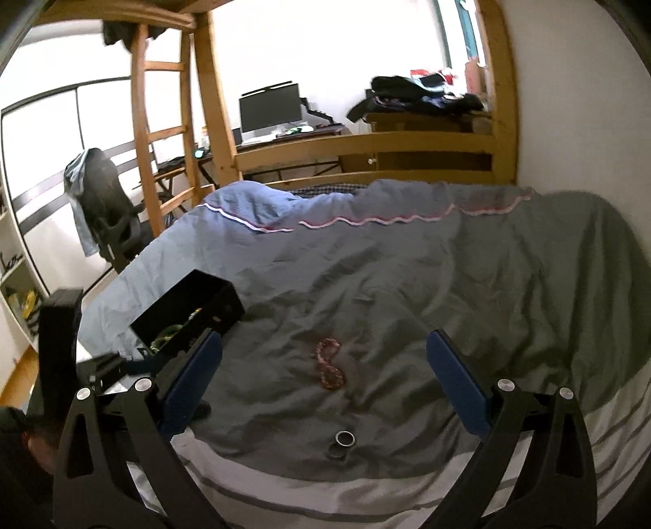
> how far away is the monitor at (271, 107) from the camera in this shot
168.6 centimetres
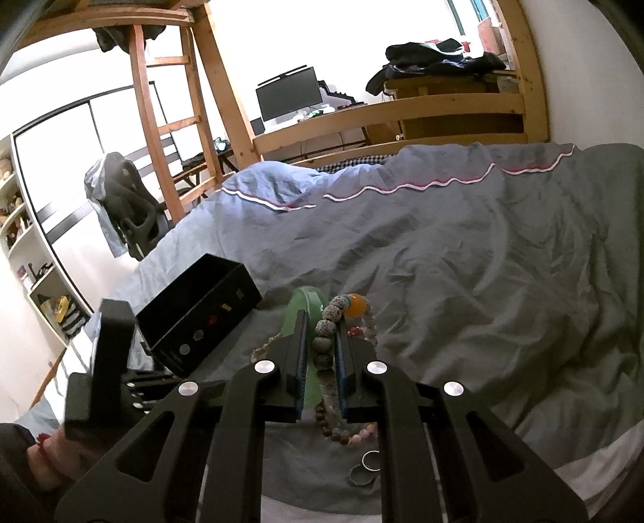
> how far away is point (223, 185) from the camera in this shot
63.2 centimetres
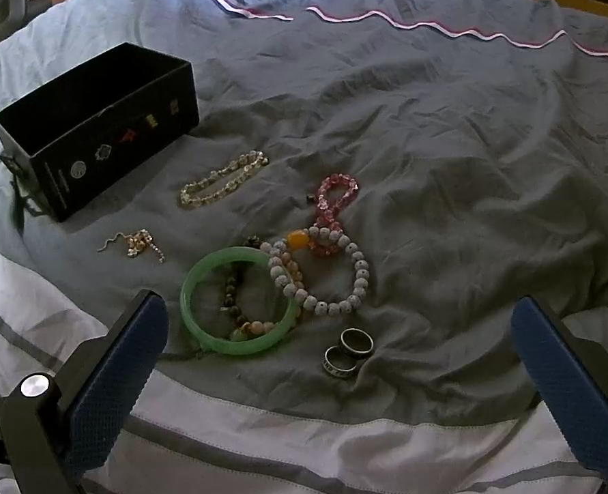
> how far away is the black box at (95, 130) from the camera in this shot
30.2 centimetres
